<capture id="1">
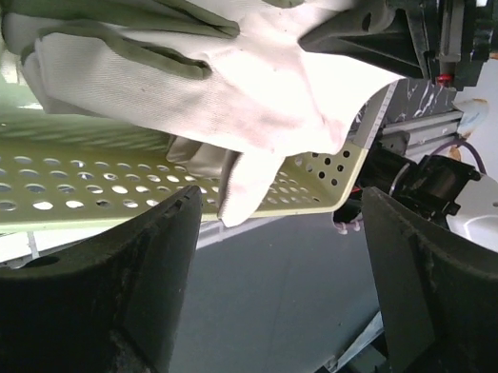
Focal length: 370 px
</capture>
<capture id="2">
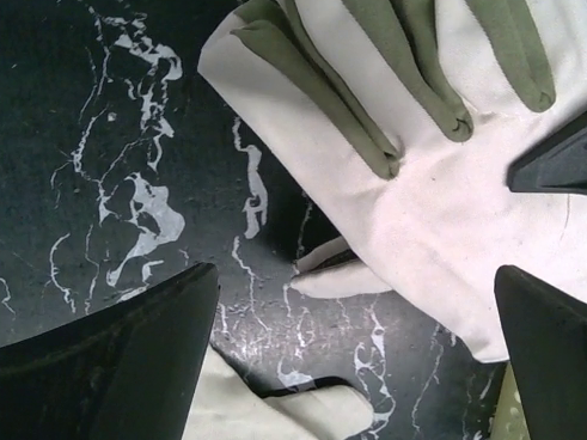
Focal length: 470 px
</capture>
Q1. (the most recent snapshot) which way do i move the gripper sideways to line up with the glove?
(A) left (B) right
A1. B

